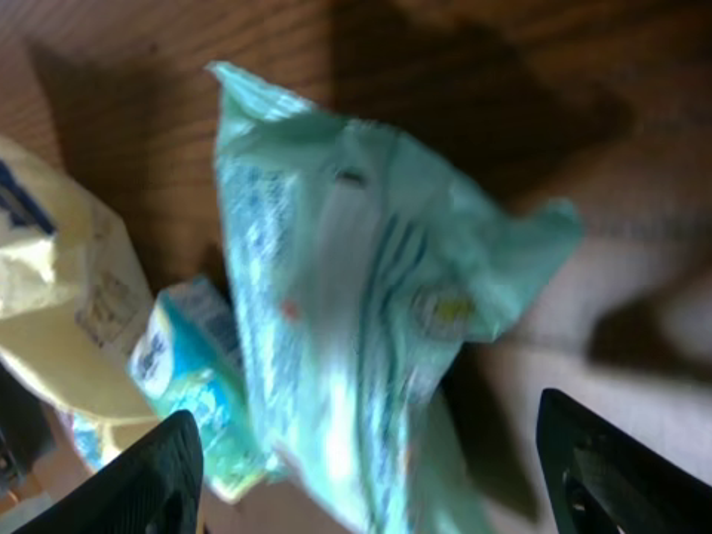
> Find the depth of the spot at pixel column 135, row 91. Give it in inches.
Close to 7.2in.
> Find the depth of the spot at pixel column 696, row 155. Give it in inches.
Close to 3.0in.
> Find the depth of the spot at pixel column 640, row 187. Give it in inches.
Close to 3.3in.
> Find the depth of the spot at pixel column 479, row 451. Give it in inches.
Close to 5.1in.
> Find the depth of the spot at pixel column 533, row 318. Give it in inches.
Close to 4.2in.
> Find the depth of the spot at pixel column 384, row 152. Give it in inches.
Close to 3.3in.
